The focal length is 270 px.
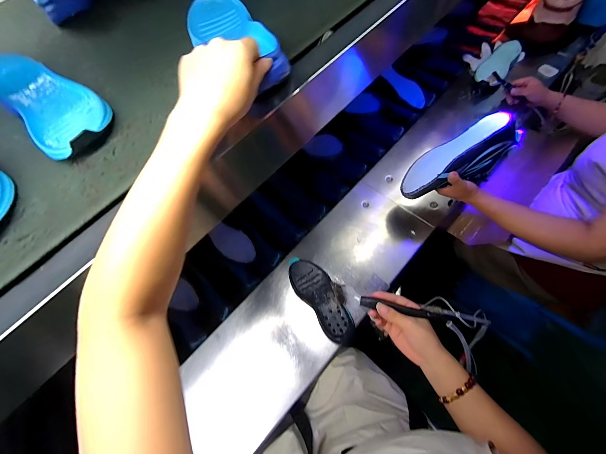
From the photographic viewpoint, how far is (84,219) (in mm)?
302

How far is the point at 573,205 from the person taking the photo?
604 mm

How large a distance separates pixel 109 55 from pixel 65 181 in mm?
295

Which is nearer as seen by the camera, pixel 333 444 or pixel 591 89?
pixel 333 444

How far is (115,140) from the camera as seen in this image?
35.6 cm

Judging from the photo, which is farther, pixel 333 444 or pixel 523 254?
pixel 523 254

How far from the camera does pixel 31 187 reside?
33.9cm

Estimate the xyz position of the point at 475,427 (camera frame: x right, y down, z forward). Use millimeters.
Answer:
(227, 264, 352)

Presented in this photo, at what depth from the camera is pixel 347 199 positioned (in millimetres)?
753

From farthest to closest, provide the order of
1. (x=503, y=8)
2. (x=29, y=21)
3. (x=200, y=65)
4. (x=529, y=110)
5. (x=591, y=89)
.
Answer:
(x=503, y=8)
(x=591, y=89)
(x=529, y=110)
(x=29, y=21)
(x=200, y=65)

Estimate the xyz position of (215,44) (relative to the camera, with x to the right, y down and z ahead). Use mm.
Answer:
(-84, -175, 257)

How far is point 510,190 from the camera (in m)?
0.837

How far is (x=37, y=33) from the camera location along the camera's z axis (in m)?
0.527

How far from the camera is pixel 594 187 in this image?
21.61 inches

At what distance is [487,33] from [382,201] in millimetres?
926

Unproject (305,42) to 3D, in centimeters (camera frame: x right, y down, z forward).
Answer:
(0.4, -27.3, 39.6)

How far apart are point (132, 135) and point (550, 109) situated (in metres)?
1.075

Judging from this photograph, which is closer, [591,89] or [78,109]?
[78,109]

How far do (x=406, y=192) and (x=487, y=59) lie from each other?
0.685 metres

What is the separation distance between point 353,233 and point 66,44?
2.311 ft

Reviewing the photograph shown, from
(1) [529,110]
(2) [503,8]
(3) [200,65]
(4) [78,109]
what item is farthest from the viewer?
(2) [503,8]

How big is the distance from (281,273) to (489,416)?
1.526ft

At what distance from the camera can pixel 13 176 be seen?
1.141 feet
